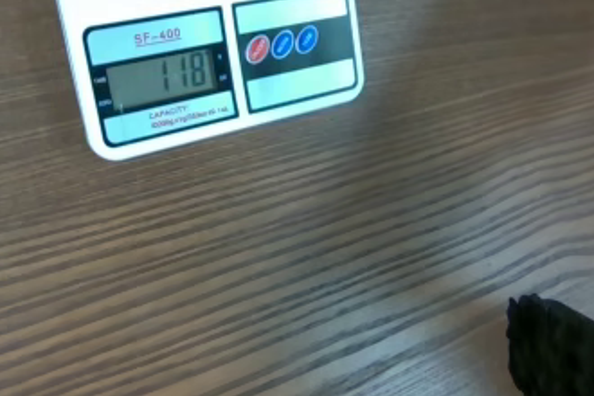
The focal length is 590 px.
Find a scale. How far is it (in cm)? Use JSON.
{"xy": [213, 36], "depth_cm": 28.2}
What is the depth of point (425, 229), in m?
0.358
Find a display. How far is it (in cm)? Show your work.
Pixel: (177, 76)
Edge pixels: (110, 90), (214, 67)
Size in pixels = sqrt((214 - 110)**2 + (90 - 67)**2) = 107 px
Real size ~ 5.1 cm
Depth = focal length * real size / size in pixels = 590 * 5.1 / 107 = 28.1 cm
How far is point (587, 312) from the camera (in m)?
0.415
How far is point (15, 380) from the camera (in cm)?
26.3
